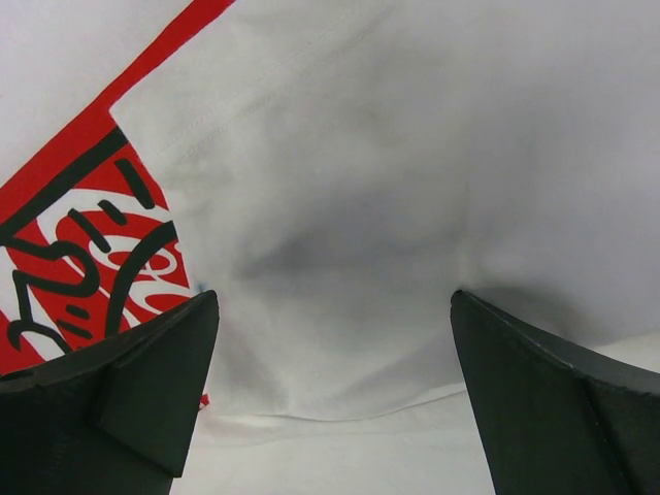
[request] What distance separates the spot at pixel (443,87) from the camera?
[reply] 5 inches
[request] What distance separates the spot at pixel (421,73) from the camera?
[reply] 5 inches
[request] What distance separates the spot at pixel (614,217) from the camera?
[reply] 5 inches
[request] What distance separates the spot at pixel (331,196) from the camera?
[reply] 6 inches
[request] What distance separates the spot at pixel (572,479) from the camera?
[reply] 3 inches
[request] What distance separates the spot at pixel (549,213) from the camera?
[reply] 5 inches
[request] What distance separates the spot at pixel (83,277) from the camera?
[reply] 7 inches
[request] Measure the straight-line distance from the spot at pixel (331,196) to the spot at pixel (572,479).
[reply] 4 inches
